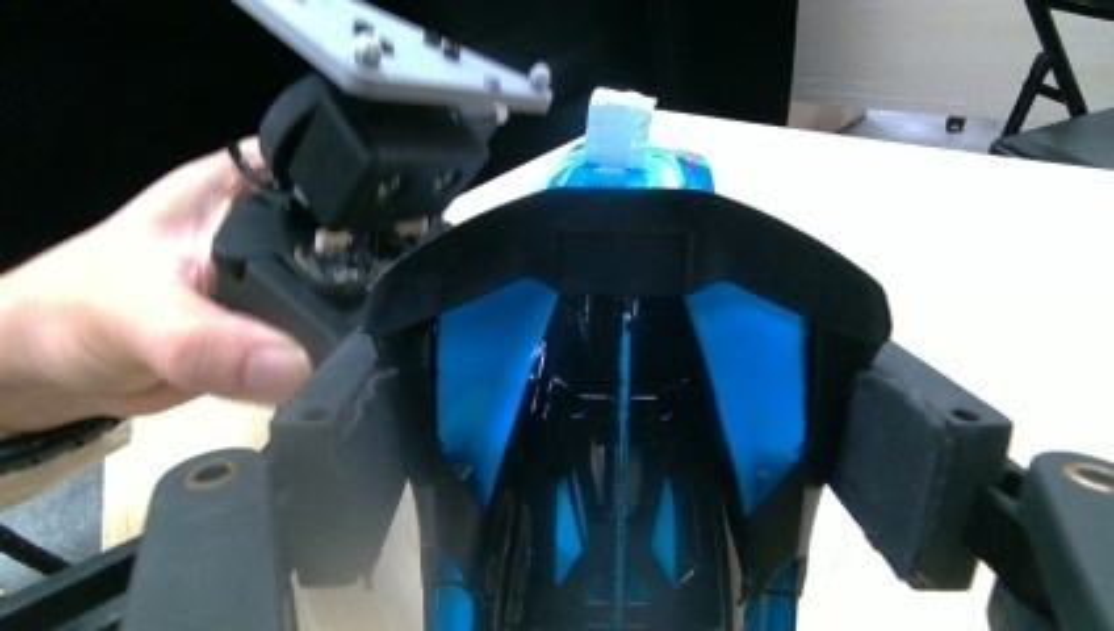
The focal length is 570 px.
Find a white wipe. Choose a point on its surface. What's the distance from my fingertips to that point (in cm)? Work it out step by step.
Where the fingertips would meet: at (601, 348), depth: about 11.2 cm
White wipe: at (621, 111), depth: about 31.9 cm
Forward = object depth - fingertip depth = 31.9 - 11.2 = 20.7 cm
Right of the fingertips: about 2.8 cm
Down from the fingertips: about -12.0 cm
Distance = sqrt(forward^2 + right^2 + down^2) = sqrt(20.7^2 + 2.8^2 + (-12.0)^2) = 24.1 cm
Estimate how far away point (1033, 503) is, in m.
0.06
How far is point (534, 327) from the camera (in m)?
0.08
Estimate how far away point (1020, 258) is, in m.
0.32
